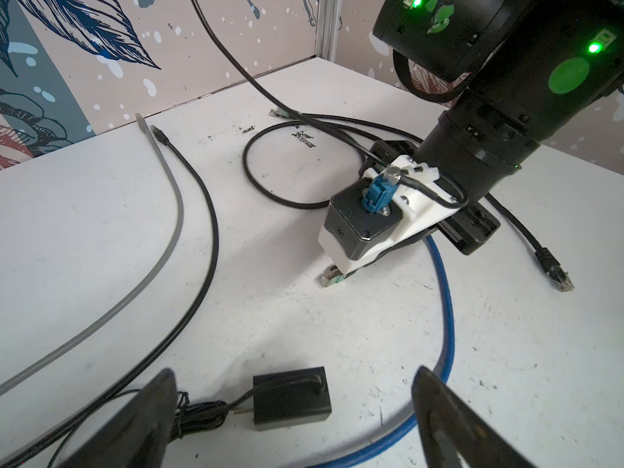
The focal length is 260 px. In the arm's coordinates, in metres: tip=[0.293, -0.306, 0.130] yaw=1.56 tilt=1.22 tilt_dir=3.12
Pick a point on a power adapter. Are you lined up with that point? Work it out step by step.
Power adapter: at (292, 405)
Spot straight below the gripper: (285, 428)
Error right in the image ~ 0.004 m
Error up in the image ~ 0.010 m
Image right, in the arm's axes = (cos(yaw), sin(yaw)) = (cos(1.56), sin(1.56)) = (0.011, 1.000)
Image up, in the arm's axes = (-sin(yaw), cos(yaw)) = (-1.000, 0.011)
Move = error right * image right + error up * image up = 0.004 * (0.011, 1.000) + 0.010 * (-1.000, 0.011) = (-0.010, 0.004) m
Target = tip + move = (0.293, -0.306) + (-0.010, 0.004) = (0.283, -0.302) m
Length of the move = sqrt((-0.010)**2 + 0.004**2) = 0.011 m
Lined up (within 0.02 m)? 0.011 < 0.02, so yes
